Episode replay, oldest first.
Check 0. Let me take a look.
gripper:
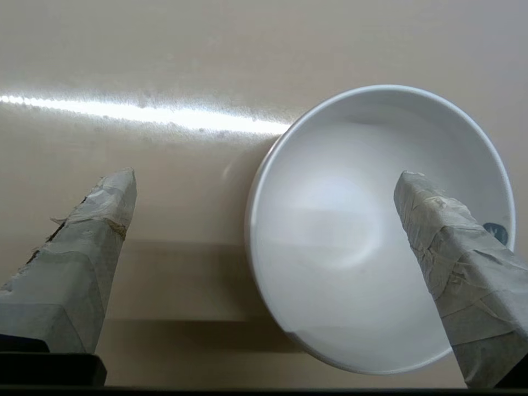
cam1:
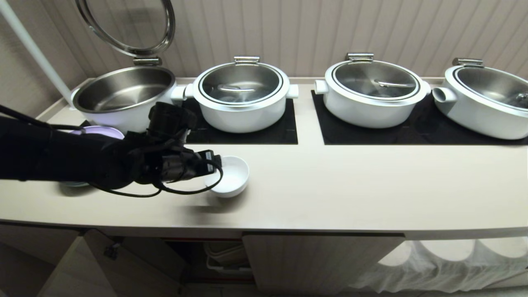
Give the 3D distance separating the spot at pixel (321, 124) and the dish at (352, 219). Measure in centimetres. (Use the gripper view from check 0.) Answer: 5.9
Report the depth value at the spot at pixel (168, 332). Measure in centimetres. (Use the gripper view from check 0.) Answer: 18.8
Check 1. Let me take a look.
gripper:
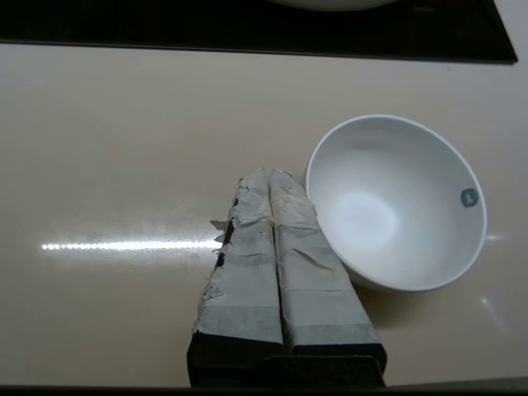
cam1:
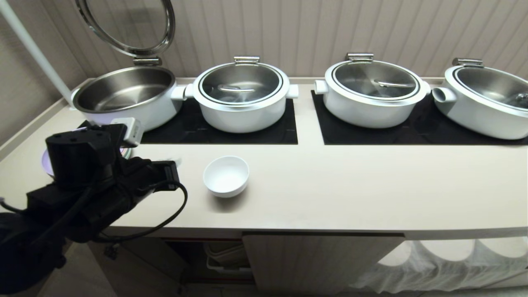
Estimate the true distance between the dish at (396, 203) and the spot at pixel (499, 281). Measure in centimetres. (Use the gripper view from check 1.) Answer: 11.1
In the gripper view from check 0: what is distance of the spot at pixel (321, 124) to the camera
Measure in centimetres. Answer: 16.4
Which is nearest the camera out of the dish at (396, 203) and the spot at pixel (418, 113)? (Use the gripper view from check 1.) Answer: dish at (396, 203)
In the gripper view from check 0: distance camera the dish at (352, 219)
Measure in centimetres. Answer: 19.6
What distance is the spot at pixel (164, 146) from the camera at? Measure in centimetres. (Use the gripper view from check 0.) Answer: 18.4
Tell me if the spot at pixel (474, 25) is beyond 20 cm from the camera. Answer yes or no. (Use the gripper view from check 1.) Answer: yes
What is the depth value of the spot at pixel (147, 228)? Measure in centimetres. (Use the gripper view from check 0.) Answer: 18.3
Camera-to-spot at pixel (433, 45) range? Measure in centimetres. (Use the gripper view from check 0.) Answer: 23.3
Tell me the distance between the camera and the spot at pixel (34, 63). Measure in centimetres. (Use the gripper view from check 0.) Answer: 16.4
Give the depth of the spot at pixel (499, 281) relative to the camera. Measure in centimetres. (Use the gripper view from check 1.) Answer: 29.7
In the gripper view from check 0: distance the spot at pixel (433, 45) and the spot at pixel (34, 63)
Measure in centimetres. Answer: 23.1
